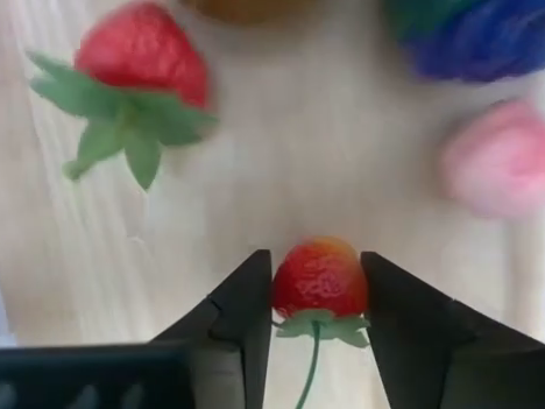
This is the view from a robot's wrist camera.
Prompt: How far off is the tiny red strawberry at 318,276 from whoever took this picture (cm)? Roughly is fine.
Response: 9cm

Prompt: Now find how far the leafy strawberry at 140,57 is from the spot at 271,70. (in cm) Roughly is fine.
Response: 4cm

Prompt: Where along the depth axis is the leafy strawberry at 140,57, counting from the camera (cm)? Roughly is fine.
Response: 8cm

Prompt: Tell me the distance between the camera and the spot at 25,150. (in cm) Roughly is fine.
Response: 12cm

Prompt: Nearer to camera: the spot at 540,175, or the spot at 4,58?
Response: the spot at 540,175

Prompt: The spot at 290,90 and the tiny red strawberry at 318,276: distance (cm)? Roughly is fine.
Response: 6cm

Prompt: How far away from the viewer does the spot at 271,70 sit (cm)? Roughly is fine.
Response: 11cm

